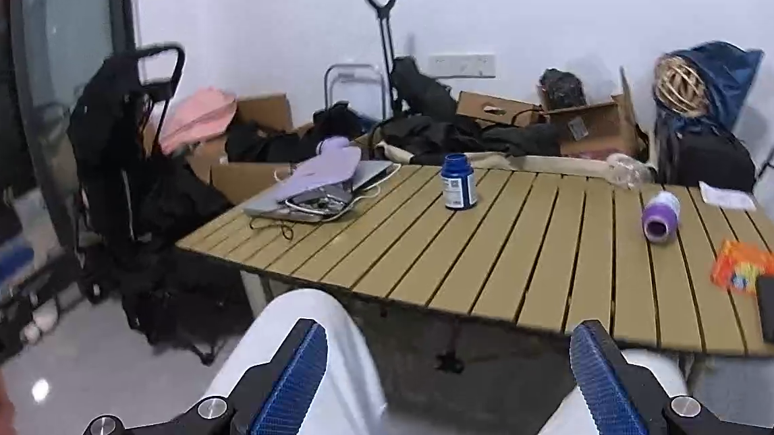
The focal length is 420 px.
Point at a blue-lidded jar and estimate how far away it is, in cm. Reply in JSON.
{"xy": [459, 180], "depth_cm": 76.6}
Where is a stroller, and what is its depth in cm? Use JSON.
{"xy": [132, 160], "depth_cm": 105.3}
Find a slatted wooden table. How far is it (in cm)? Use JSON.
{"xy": [523, 275], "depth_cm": 58.1}
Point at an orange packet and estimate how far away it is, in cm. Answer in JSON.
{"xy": [744, 263], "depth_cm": 53.4}
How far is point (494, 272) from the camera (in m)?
0.597
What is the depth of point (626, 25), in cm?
120.0
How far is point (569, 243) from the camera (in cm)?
65.6
